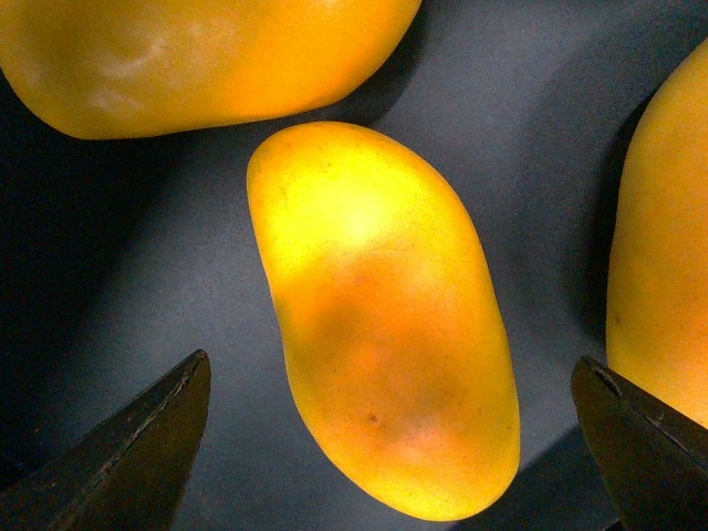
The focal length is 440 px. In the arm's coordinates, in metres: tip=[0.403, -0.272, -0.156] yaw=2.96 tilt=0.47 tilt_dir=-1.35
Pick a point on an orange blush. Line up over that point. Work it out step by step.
Orange blush: pixel (382, 315)
Where the gripper would land: (390, 364)
Error right in the picture ≈ -0.002 m
Error up in the picture ≈ 0.012 m
Picture right, in the arm's axes = (cos(yaw), sin(yaw)) = (cos(2.96), sin(2.96)) = (-0.984, 0.181)
Picture up, in the arm's axes = (-sin(yaw), cos(yaw)) = (-0.181, -0.984)
Move = error right × picture right + error up × picture up = -0.002 × (-0.984, 0.181) + 0.012 × (-0.181, -0.984) = (0.000, -0.012) m
Target = tip + move = (0.403, -0.272) + (0.000, -0.012) = (0.403, -0.284) m
Distance to move = √(0.000² + (-0.012)²) = 0.012 m
Lined up before moving (within 0.02 m)? 0.012 < 0.02, so yes
